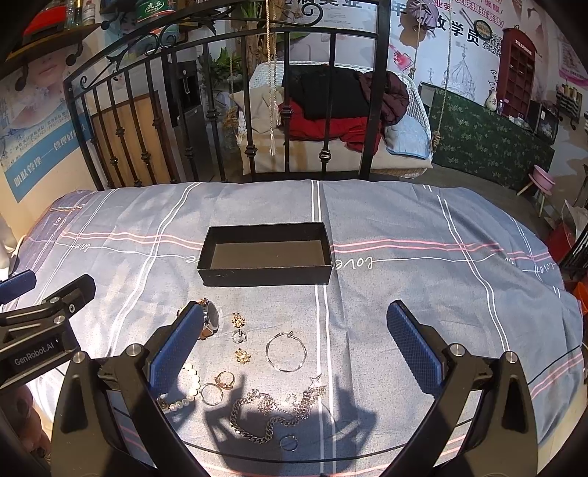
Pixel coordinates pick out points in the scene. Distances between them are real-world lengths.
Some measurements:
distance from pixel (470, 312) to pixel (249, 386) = 34.9cm
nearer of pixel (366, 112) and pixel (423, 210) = Pixel (423, 210)
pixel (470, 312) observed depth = 26.9cm
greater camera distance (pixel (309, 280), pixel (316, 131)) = Pixel (316, 131)
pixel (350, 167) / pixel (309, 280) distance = 91.5cm
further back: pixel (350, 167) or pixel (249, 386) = Pixel (350, 167)
